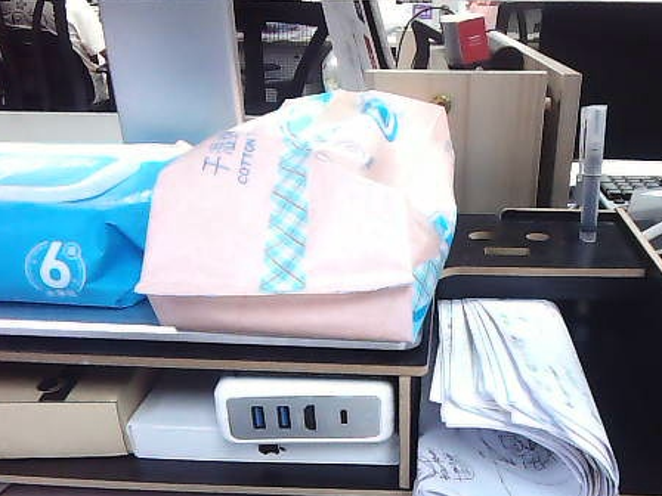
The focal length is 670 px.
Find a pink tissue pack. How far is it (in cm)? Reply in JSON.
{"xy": [305, 225], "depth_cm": 26.4}
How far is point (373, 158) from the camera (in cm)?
30.5
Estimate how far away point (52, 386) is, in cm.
32.2
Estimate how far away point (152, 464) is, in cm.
32.9
